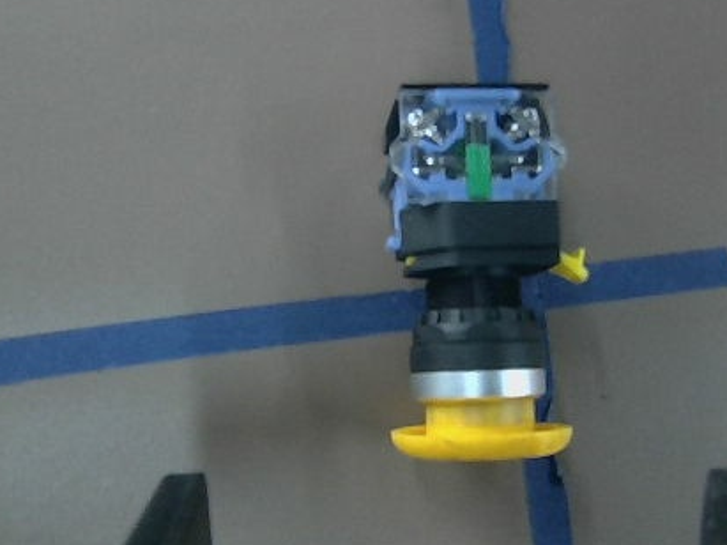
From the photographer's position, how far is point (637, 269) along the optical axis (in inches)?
8.01

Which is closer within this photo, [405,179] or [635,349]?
[405,179]

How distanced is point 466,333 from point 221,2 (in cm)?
9.8

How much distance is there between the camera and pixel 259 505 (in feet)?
0.627

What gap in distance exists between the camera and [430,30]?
202mm

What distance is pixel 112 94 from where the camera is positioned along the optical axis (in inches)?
7.64

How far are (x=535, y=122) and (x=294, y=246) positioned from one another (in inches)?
2.44

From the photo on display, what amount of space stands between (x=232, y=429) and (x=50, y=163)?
73 millimetres

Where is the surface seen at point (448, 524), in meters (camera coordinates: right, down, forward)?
(0.020, 0.060, 0.195)

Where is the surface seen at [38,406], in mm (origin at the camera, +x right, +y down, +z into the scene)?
(-73, 30, 188)

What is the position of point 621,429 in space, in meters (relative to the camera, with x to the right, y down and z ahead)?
(0.064, 0.039, 0.201)

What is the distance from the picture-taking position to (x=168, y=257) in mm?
193

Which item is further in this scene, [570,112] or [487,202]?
[570,112]

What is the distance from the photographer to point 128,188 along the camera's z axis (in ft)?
0.633

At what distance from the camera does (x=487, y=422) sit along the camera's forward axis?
0.168 m

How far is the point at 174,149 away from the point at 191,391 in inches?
2.21

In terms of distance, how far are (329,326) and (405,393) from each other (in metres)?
0.024

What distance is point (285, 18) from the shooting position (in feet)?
0.653

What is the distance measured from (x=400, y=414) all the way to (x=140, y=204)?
0.255 feet

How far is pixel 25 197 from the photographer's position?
19.1cm

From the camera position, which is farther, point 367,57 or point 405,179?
point 367,57
